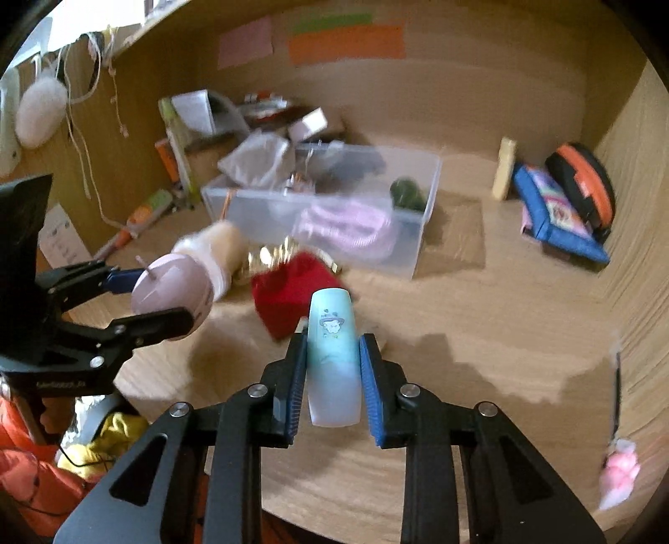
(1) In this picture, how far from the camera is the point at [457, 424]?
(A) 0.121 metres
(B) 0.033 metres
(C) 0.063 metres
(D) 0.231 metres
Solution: C
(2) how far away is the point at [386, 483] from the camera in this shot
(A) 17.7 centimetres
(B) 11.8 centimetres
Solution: B
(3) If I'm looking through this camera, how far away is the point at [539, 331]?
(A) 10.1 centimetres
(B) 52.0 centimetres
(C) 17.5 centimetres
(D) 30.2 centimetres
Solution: C
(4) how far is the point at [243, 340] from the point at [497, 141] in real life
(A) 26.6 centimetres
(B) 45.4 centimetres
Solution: B
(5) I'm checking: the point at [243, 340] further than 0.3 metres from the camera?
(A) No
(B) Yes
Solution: A
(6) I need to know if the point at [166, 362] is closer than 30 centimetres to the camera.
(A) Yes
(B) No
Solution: A
